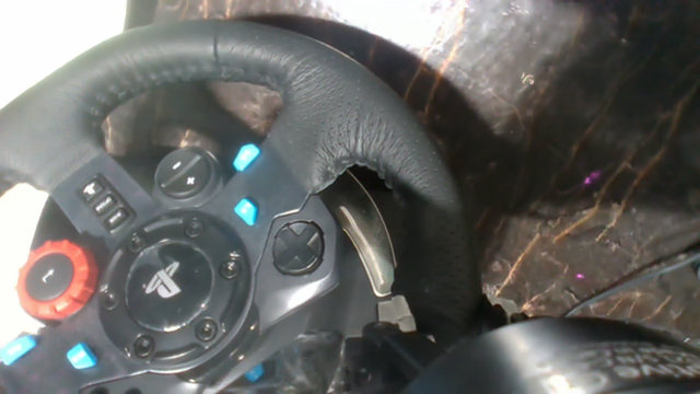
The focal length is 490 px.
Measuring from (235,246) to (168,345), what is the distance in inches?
1.81

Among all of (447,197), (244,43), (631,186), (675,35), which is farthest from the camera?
(631,186)

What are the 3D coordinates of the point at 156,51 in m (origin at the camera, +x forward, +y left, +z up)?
(0.229, 0.092, 0.068)

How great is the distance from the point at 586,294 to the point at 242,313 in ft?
0.931

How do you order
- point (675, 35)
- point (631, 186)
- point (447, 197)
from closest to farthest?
point (447, 197), point (675, 35), point (631, 186)

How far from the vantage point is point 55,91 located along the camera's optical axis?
0.226 m

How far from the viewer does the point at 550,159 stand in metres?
0.336

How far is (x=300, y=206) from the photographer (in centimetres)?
20.9

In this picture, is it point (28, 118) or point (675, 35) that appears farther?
point (675, 35)

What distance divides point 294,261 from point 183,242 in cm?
4.7

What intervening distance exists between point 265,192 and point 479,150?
0.184m

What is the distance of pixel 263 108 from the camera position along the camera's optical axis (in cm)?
35.8

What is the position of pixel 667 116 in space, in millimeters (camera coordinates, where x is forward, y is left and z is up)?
(311, -194, 52)

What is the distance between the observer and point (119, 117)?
0.384m

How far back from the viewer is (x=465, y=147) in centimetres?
34.4

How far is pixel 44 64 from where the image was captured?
14.07 inches

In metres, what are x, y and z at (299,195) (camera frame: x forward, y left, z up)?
(0.210, 0.025, 0.002)

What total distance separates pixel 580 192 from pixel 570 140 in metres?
0.039

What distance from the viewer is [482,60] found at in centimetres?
31.7

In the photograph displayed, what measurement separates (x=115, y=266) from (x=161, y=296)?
0.089 ft

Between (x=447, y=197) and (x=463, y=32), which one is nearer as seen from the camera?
(x=447, y=197)

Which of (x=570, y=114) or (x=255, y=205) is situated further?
(x=570, y=114)

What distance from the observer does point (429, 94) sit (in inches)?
13.12
